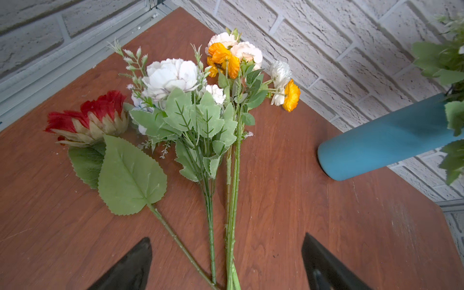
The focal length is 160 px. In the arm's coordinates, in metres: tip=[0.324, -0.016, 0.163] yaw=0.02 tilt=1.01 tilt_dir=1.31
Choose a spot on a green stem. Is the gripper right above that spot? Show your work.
Green stem: at (153, 209)
Where the gripper would land: (180, 244)
Error right in the picture ≈ -0.040 m
Error up in the picture ≈ 0.037 m
Picture right, in the arm's axes = (cos(yaw), sin(yaw)) = (cos(0.02), sin(0.02)) = (1.000, 0.020)
Picture up, in the arm's axes = (-sin(yaw), cos(yaw)) = (-0.020, 1.000)
Move = error right × picture right + error up × picture up = -0.040 × (1.000, 0.020) + 0.037 × (-0.020, 1.000) = (-0.041, 0.036) m
New position = tip + move = (0.324, -0.016) + (-0.041, 0.036) = (0.283, 0.020) m
Distance to move = √((-0.041)² + 0.036²) = 0.055 m
Lined up (within 0.02 m)? 0.055 ≥ 0.02, so no
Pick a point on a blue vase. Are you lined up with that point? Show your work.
Blue vase: at (411, 131)
Where the gripper would land: (180, 244)
Error right in the picture ≈ 0.325 m
Error up in the picture ≈ 0.153 m
Picture right, in the arm's axes = (cos(yaw), sin(yaw)) = (cos(0.02), sin(0.02)) = (1.000, 0.020)
Picture up, in the arm's axes = (-sin(yaw), cos(yaw)) = (-0.020, 1.000)
Move = error right × picture right + error up × picture up = 0.325 × (1.000, 0.020) + 0.153 × (-0.020, 1.000) = (0.322, 0.160) m
New position = tip + move = (0.324, -0.016) + (0.322, 0.160) = (0.646, 0.144) m
Distance to move = √(0.322² + 0.160²) = 0.360 m
Lined up (within 0.02 m)? 0.360 ≥ 0.02, so no
